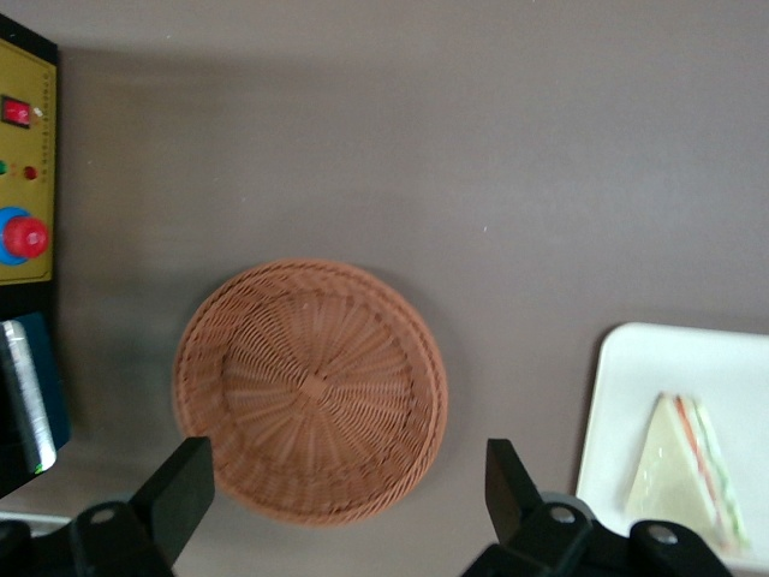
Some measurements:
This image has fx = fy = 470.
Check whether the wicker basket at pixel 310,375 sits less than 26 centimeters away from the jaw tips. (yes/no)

no

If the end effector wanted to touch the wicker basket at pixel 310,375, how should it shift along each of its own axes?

7.2 centimeters to the left, then 9.7 centimeters down, then 34.8 centimeters forward

